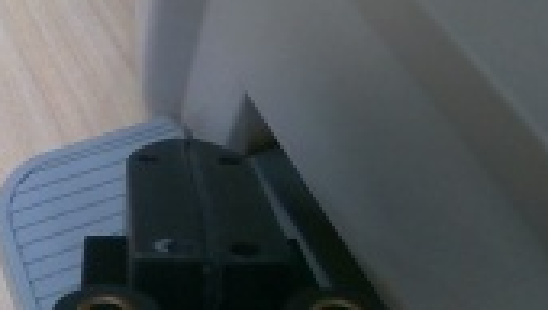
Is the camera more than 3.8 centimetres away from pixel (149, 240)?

Yes.

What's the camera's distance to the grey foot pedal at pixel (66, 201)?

11.0 centimetres.

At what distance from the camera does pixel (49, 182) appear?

11.2 centimetres.

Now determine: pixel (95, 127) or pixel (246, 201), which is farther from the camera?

Pixel (95, 127).

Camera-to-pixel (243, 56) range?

9.7 centimetres.

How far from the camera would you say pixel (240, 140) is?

10.0 centimetres.

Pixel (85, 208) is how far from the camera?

10.8 centimetres.

